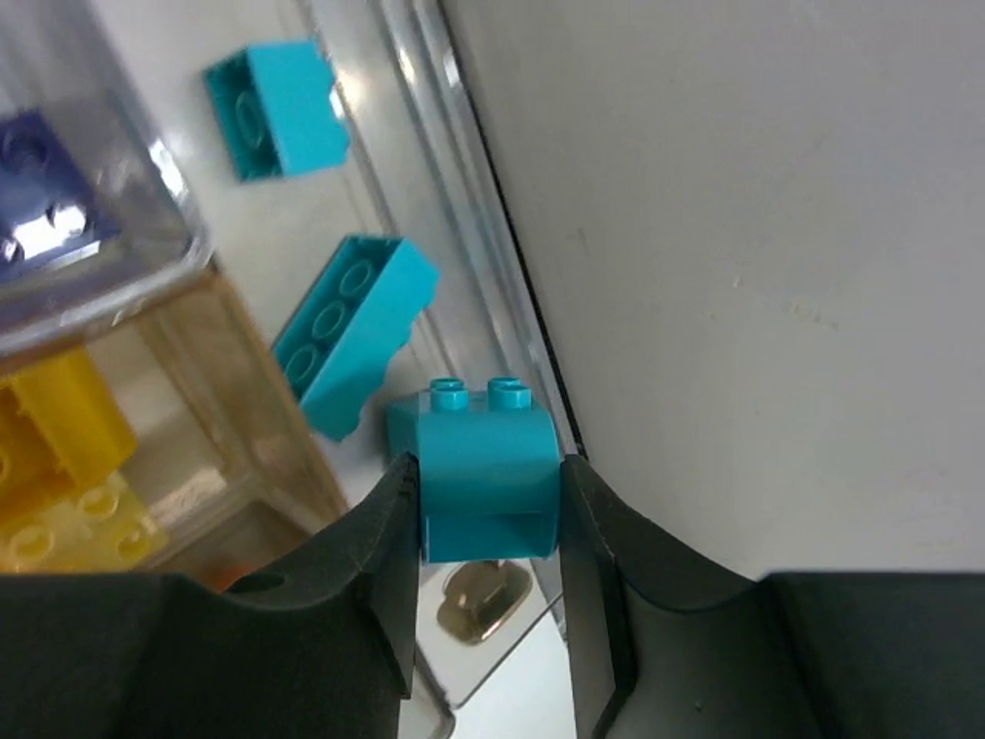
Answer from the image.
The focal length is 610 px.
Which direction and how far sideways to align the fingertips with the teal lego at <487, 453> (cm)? About 0.1 cm left, I think.
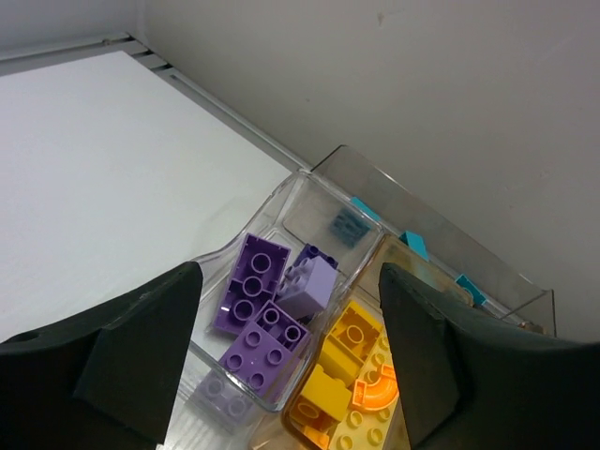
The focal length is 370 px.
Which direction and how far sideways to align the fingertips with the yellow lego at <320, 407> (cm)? About 1.5 cm right, I think.
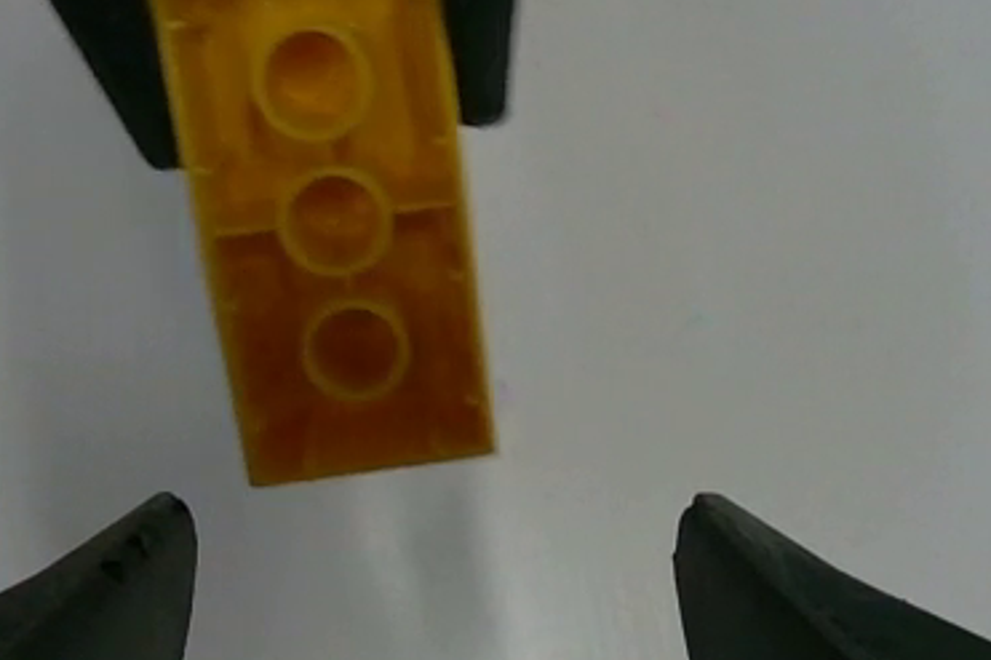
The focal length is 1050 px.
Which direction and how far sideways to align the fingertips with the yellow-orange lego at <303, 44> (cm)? About 1.5 cm left, I think.
